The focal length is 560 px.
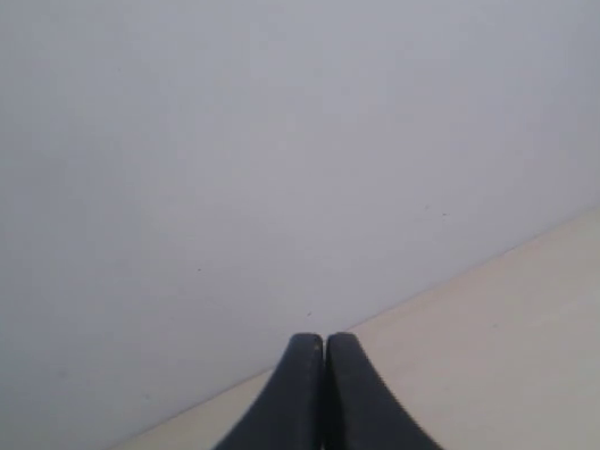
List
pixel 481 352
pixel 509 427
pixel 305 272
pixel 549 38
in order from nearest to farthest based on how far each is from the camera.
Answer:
pixel 509 427 < pixel 481 352 < pixel 549 38 < pixel 305 272

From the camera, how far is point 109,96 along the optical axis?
0.619 meters

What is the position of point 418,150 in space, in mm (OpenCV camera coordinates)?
(137, -86, 640)

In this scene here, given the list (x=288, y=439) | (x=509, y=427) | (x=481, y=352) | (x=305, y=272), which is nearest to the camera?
(x=288, y=439)

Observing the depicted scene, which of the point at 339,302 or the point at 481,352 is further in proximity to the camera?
the point at 339,302

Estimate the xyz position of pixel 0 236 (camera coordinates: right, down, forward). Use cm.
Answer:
(-34.9, 1.4, 67.4)

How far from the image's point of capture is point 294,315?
27.84 inches

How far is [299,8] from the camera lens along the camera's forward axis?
58.8cm

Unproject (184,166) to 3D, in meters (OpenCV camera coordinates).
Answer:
(-0.132, -0.067, 0.646)

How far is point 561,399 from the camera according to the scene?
42.9 cm

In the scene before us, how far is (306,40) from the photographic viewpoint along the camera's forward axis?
23.67 inches

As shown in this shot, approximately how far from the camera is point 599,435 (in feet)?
1.259

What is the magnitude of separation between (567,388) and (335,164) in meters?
0.333

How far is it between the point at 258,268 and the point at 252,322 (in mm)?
73

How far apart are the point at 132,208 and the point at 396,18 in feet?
1.198

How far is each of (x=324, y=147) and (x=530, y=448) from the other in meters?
0.370

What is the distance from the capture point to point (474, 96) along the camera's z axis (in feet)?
2.036

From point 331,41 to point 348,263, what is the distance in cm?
25.9

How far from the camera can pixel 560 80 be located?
0.616 metres

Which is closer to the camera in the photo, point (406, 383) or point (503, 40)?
point (406, 383)

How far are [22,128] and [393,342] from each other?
0.474m

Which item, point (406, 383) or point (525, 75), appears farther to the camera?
point (525, 75)

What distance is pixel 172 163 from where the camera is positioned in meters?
0.645
